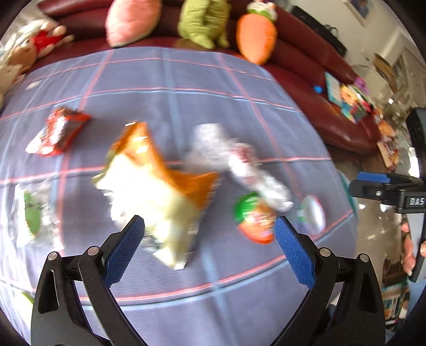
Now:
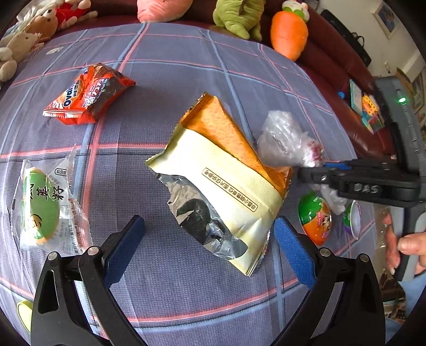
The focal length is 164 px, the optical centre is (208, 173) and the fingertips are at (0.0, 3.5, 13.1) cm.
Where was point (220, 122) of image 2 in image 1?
[142, 146]
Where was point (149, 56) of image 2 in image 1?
[106, 87]
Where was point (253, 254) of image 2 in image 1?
[175, 251]
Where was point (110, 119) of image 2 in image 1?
[74, 150]
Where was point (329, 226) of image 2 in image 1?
[271, 224]
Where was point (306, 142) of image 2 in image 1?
[231, 148]
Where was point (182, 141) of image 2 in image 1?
[113, 164]
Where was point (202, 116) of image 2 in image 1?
[128, 143]
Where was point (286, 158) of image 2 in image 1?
[210, 164]
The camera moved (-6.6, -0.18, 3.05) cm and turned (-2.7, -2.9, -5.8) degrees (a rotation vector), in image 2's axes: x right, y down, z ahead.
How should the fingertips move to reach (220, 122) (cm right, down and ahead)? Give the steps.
In image 1: (142, 146)
Lens distortion: too large to triangulate
Depth ≈ 12.5 cm
Right of the camera = (x − centre x) × depth ÷ focal length = (220 − 208) × 12.5 ÷ 164 = 0.9 cm
Down from the camera = (y − centre y) × depth ÷ focal length = (122 − 173) × 12.5 ÷ 164 = -3.9 cm
From the fingertips = (right, down, depth) − fingertips = (0.9, -3.9, 12.5) − (0.0, 3.5, 13.1) = (0.9, -7.4, -0.6) cm
Between the fingers? no
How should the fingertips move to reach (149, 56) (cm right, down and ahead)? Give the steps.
In image 1: (106, 87)
Lens distortion: too large to triangulate
Depth ≈ 20.1 cm
Right of the camera ≈ -9.5 cm
Down from the camera ≈ -18.6 cm
From the fingertips = (right, down, depth) − fingertips = (-9.5, -18.6, 20.1) − (0.0, 3.5, 13.1) = (-9.5, -22.1, 7.0) cm
Between the fingers? no
